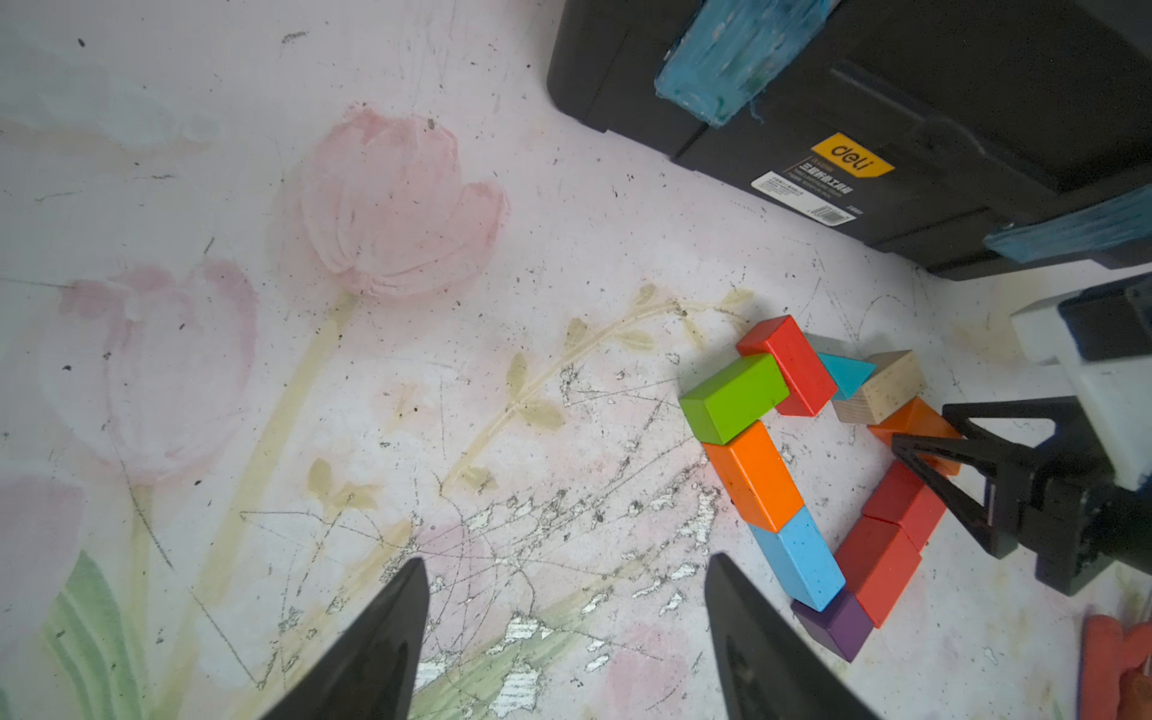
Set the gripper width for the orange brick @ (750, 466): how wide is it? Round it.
about 4 cm

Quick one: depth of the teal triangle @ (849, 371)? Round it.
about 28 cm

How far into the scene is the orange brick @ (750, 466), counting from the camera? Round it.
about 25 cm

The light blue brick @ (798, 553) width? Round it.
about 4 cm

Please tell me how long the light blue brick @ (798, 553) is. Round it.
about 6 cm

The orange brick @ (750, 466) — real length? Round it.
about 6 cm

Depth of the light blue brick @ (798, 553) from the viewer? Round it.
about 25 cm

